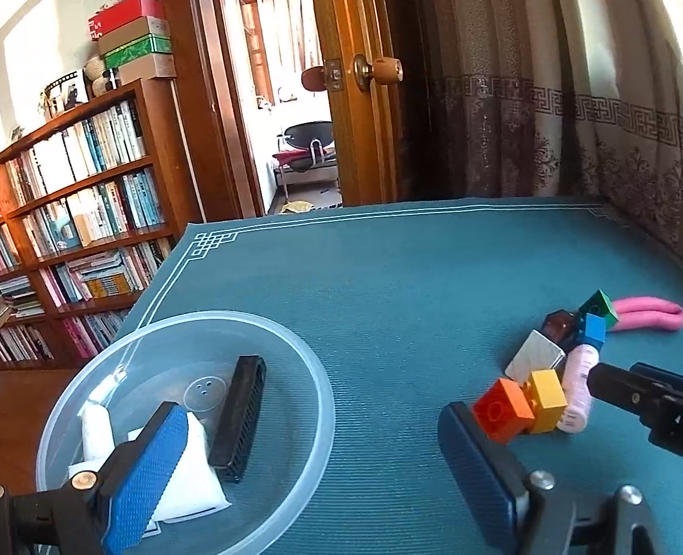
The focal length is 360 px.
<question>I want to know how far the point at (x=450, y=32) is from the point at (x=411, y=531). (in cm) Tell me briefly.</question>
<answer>Estimated: 84.9 cm.</answer>
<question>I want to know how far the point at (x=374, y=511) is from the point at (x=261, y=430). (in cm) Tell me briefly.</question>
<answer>Estimated: 9.5 cm.</answer>
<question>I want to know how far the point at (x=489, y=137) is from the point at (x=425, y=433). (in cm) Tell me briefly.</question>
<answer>Estimated: 64.5 cm.</answer>
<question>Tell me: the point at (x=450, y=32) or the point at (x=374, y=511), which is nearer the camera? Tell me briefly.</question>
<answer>That would be the point at (x=374, y=511).</answer>
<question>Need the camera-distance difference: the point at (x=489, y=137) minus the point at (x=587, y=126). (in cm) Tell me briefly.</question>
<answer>My estimate is 16.8 cm.</answer>
